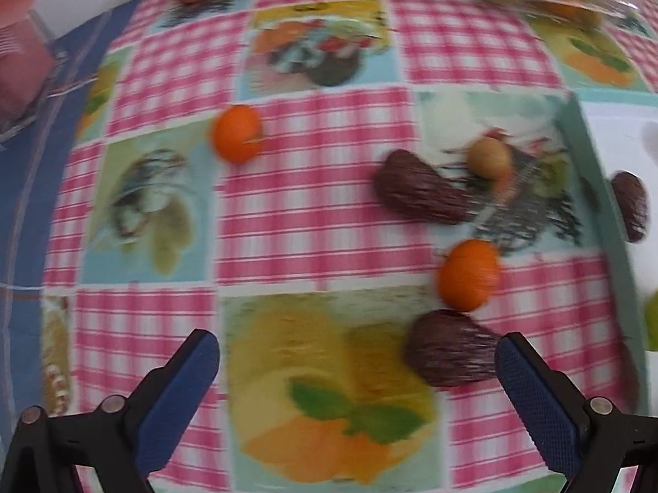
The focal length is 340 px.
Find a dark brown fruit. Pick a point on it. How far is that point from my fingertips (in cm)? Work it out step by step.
Where the fingertips would meet: at (353, 321), depth ≈ 13.1 cm
Dark brown fruit: at (408, 185), depth ≈ 16.2 cm
Forward = object depth − fingertip depth = 16.2 − 13.1 = 3.1 cm
Right of the fingertips ≈ 2.6 cm
Down from the fingertips ≈ -5.8 cm
Distance = √(forward² + right² + down²) = √(3.1² + 2.6² + (-5.8)²) = 7.1 cm
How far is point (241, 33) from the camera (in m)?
0.235
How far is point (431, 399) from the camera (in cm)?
15.5
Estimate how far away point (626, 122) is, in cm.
19.1
